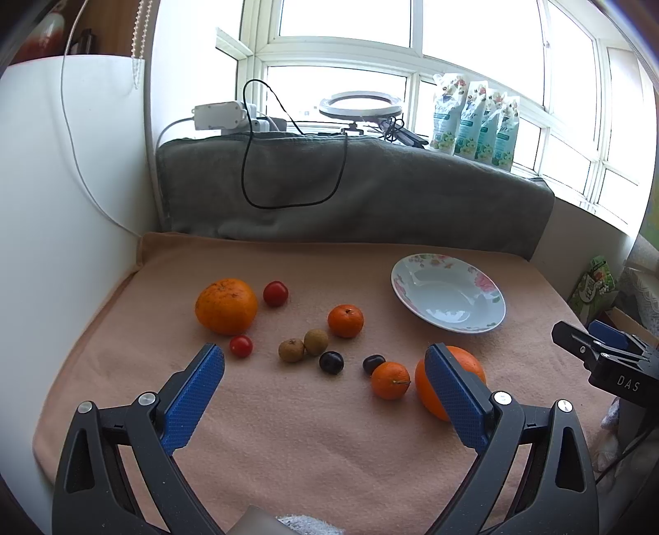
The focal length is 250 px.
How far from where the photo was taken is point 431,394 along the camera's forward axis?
193 millimetres

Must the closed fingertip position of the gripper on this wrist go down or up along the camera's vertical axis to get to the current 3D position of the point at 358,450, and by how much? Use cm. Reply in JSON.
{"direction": "down", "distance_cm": 11.3}

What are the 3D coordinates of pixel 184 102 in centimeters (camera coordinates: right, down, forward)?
(-31.8, -38.8, 41.0)

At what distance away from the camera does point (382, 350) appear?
27.3 centimetres

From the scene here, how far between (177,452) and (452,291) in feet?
1.332

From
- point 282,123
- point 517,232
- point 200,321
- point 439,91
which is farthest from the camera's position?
point 439,91

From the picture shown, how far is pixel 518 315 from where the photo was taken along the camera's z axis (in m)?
0.316

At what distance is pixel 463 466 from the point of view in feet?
0.489

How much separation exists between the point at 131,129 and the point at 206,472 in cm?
48.5

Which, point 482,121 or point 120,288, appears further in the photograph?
point 482,121

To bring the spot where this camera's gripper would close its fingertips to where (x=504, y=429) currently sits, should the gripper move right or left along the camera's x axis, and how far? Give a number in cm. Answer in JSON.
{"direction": "right", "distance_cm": 5.2}

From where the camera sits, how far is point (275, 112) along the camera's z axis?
0.975 meters

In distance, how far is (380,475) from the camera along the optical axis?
15.2 centimetres

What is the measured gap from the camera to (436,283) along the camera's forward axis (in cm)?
37.1

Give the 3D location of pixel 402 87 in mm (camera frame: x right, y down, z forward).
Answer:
(353, -853, 890)

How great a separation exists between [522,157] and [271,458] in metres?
1.648

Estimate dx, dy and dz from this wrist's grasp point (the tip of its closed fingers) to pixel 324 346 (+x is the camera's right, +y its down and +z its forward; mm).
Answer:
(0, 42, 127)

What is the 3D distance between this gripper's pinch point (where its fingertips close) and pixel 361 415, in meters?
0.123

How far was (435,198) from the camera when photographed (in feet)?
1.292

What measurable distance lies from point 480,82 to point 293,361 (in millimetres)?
733

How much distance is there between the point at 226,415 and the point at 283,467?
0.235 feet

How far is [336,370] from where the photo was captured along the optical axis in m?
0.239

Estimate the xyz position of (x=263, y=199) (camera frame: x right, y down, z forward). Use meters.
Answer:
(-0.099, -0.120, 0.391)

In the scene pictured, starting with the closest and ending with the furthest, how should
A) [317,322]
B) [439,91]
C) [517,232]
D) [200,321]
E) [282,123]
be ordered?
[200,321], [317,322], [282,123], [517,232], [439,91]

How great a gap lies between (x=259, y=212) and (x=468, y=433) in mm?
412

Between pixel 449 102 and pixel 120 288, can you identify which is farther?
pixel 449 102
